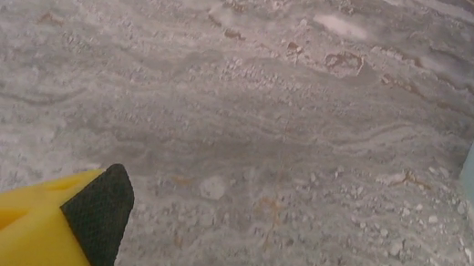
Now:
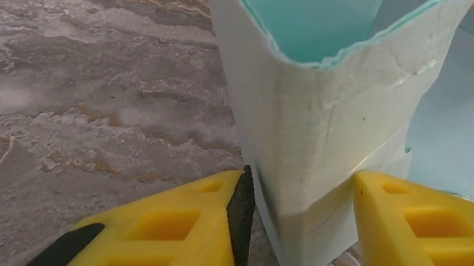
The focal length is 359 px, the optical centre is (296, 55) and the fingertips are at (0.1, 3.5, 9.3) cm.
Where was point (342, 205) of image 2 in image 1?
out of view
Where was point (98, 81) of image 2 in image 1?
[404, 33]
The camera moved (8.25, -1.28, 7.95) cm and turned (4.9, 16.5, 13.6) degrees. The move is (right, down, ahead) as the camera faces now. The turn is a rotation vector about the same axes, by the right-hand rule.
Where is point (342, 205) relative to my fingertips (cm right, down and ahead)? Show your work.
Same point in image 1: out of view, so can't triangulate
Estimated depth: about 9.9 cm
Right of the camera = (x - centre x) * depth / focal length = (342 - 296) * 9.9 / 359 = 1.3 cm
Down from the camera = (y - centre y) * depth / focal length = (205 - 55) * 9.9 / 359 = 4.1 cm
Offset = (right, down, depth) - fingertips = (1.3, 4.1, 9.9) - (0.1, 3.5, 9.3) = (1.2, 0.6, 0.6) cm
Between the fingers? yes
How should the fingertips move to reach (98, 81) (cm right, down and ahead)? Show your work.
Same point in image 1: (404, 33)
Lens distortion: small
Without the rotation = (404, 33) rotated by (-4.9, -16.5, -13.6) degrees = (294, 52)
Parallax in x = 294 - 98 = 196 px
Pixels from centre = 294 - 296 = -2 px
Depth = (focal length * move right - pixels from centre * move ahead) / parallax = (359 * 8.25 - (-2) * 7.95) / 196 = (2961.75 - (-15.9)) / 196 = 2977.65 / 196 = 15.2 cm
Right of the camera = (x - centre x) * depth / focal length = (98 - 296) * 15.2 / 359 = -8.4 cm
Down from the camera = (y - centre y) * depth / focal length = (81 - 55) * 15.2 / 359 = 1.1 cm
Offset = (right, down, depth) - fingertips = (-8.4, 1.1, 15.2) - (0.1, 3.5, 9.3) = (-8.5, -2.4, 5.9) cm
Between the fingers? no
